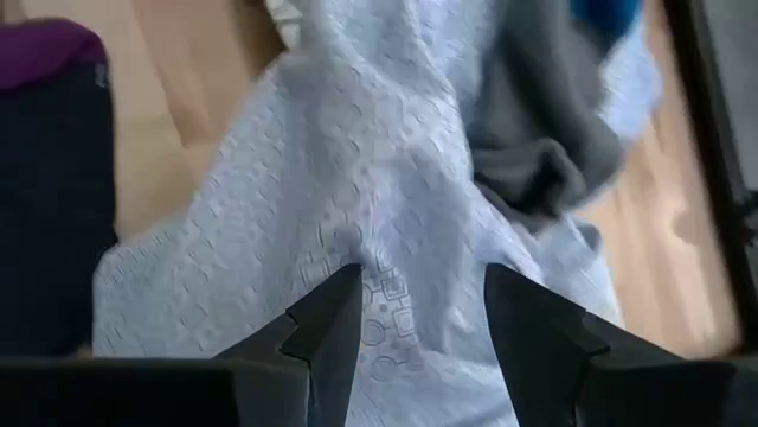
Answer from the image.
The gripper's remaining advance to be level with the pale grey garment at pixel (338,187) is 10 mm.
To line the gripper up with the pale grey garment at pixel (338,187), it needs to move 23 mm left.
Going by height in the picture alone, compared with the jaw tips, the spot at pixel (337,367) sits lower.
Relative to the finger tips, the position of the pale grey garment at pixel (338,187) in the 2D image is higher.
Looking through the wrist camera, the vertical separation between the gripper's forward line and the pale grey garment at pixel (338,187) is 24 mm up.
